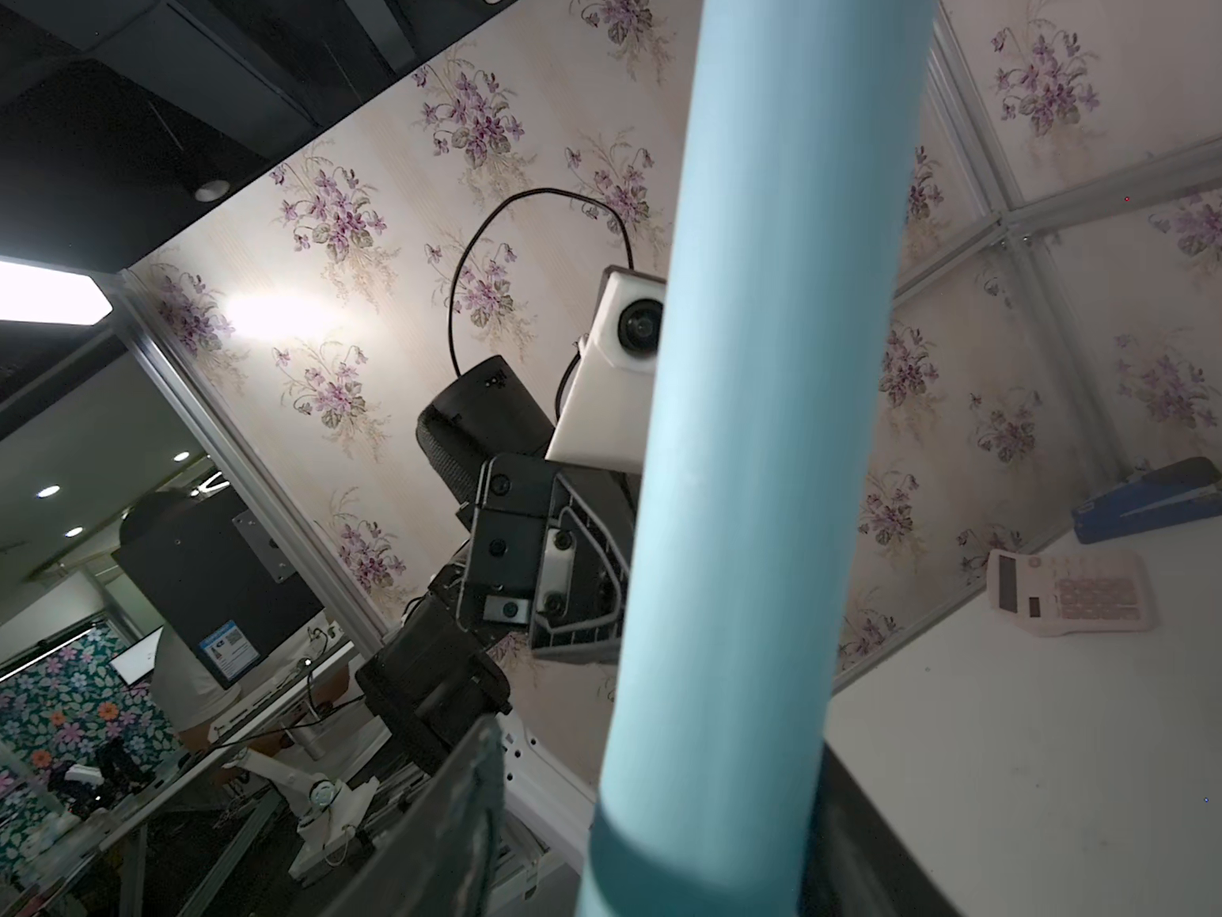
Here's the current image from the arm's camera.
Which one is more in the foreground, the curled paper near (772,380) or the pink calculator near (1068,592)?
The curled paper
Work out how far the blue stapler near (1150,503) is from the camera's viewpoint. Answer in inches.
25.9 in
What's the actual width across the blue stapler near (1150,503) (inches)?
2.6 in
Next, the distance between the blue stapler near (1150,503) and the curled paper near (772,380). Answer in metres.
0.864 m
